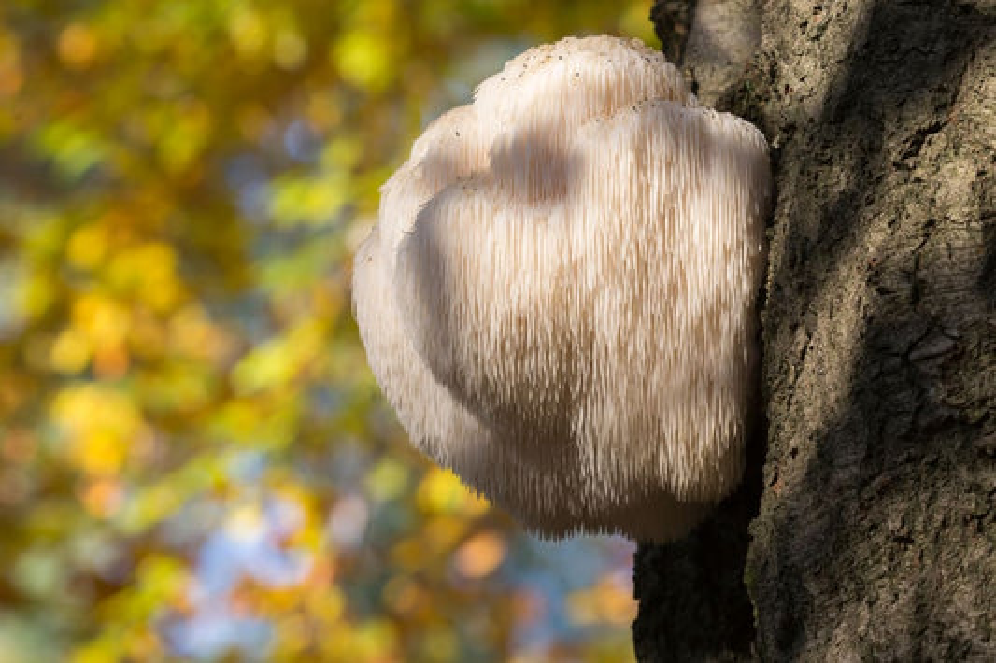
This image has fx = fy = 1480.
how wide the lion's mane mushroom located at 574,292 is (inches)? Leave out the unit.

7.5

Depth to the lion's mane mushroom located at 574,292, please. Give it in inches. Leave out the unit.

26.9

